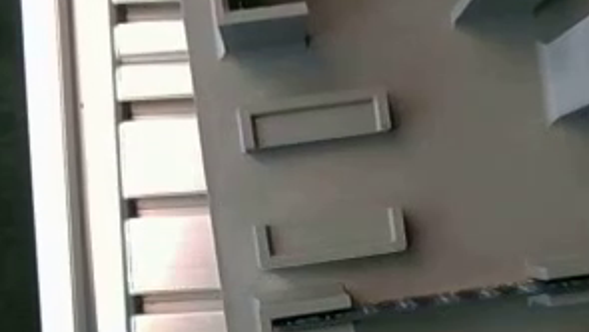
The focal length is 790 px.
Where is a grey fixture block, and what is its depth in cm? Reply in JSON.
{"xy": [324, 119], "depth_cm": 31.1}
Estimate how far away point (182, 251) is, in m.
0.326
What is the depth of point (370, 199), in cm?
32.0
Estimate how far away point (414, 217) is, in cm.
32.1
